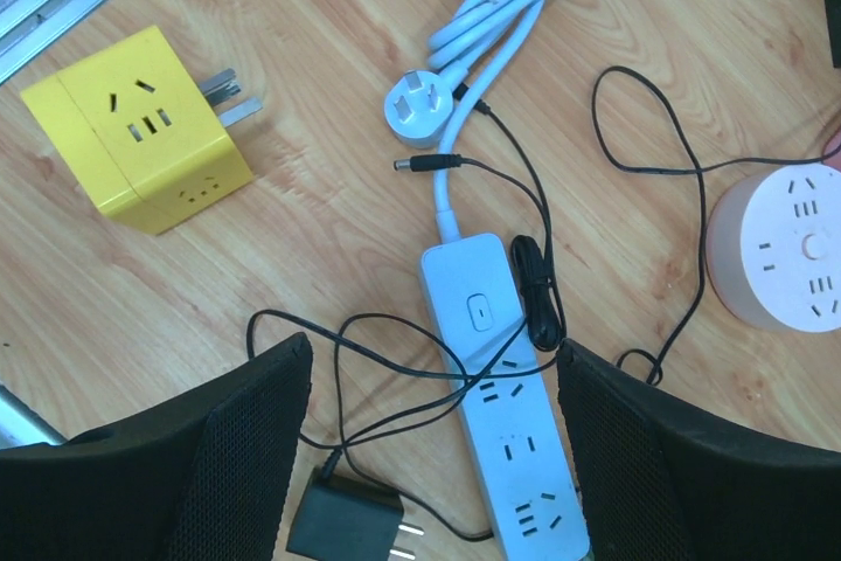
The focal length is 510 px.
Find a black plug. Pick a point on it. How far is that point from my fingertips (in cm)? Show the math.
Where the fingertips would meet: at (430, 348), depth ≈ 14.9 cm
Black plug: at (346, 526), depth ≈ 23.9 cm
Ahead = object depth − fingertip depth = 23.9 − 14.9 = 9.0 cm
Right of the fingertips ≈ -4.1 cm
Down from the fingertips ≈ 9.6 cm
Total distance = √(ahead² + right² + down²) = √(9.0² + (-4.1)² + 9.6²) = 13.8 cm
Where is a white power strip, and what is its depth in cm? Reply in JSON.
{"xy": [466, 279], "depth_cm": 25.3}
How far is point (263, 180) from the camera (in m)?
0.264
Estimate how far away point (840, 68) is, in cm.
33.7
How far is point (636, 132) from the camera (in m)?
0.306
